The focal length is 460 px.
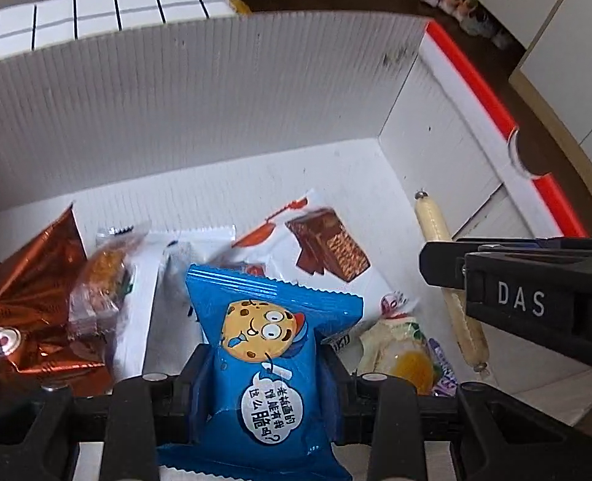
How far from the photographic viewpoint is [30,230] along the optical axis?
23.4cm

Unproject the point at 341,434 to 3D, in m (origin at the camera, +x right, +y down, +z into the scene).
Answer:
(0.011, 0.044, 0.097)

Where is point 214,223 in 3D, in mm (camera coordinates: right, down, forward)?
(-47, -10, 262)

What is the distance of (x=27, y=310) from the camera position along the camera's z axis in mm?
165

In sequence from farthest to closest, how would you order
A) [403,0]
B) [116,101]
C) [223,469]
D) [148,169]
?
[403,0], [148,169], [116,101], [223,469]

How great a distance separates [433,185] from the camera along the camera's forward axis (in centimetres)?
27.4

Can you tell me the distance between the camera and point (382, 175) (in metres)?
0.306

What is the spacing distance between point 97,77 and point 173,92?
42 mm

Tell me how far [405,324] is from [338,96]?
0.460ft

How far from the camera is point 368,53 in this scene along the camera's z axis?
0.247m

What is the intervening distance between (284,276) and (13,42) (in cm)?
30.5

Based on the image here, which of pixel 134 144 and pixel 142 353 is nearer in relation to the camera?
pixel 142 353

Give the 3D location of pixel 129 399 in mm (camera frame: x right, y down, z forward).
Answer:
(-33, 32, 85)

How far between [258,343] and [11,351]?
4.04 inches

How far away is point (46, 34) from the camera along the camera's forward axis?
0.316 metres

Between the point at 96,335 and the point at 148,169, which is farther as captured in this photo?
the point at 148,169

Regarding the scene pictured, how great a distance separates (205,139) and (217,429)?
18.3cm

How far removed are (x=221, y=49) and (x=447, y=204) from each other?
0.507ft

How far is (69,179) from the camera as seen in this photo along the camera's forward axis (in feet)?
0.787

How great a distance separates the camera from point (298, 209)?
10.32 inches

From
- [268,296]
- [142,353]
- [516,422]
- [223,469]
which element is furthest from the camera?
[142,353]

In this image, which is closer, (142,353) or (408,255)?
(142,353)

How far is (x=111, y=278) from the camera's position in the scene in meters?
0.184
